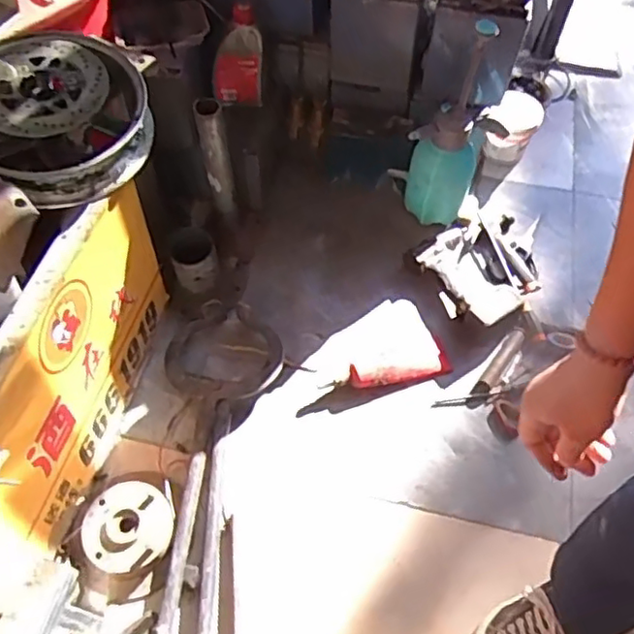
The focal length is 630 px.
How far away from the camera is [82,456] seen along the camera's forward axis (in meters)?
1.020

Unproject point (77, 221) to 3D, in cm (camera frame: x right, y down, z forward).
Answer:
(-32.2, -12.8, 83.8)

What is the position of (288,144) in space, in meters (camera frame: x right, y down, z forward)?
(-0.065, -0.389, 1.406)

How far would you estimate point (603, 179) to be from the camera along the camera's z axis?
145.5 cm

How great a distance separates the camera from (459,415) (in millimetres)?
1167

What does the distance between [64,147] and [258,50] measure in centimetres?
49.4

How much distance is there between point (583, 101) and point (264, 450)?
1202 mm

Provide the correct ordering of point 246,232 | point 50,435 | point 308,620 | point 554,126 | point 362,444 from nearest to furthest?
1. point 50,435
2. point 308,620
3. point 362,444
4. point 246,232
5. point 554,126

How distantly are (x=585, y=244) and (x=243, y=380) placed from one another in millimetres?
775

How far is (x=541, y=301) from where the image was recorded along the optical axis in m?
1.259

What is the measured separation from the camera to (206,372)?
3.864 ft

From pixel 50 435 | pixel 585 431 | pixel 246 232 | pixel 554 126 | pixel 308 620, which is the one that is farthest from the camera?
pixel 554 126

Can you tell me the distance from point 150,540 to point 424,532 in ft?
1.445

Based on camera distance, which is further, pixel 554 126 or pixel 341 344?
pixel 554 126

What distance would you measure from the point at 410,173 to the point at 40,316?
0.831 meters

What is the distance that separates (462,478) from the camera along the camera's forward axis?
110.9 cm

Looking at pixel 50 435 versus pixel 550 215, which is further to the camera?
pixel 550 215

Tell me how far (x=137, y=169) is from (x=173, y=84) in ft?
0.881

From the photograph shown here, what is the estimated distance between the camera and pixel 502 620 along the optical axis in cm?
95.5

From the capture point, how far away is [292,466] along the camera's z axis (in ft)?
3.610

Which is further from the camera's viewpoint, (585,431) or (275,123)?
(275,123)

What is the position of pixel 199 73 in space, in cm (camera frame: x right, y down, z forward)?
(-21.3, -44.2, 112.2)

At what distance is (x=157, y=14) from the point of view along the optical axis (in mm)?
1138
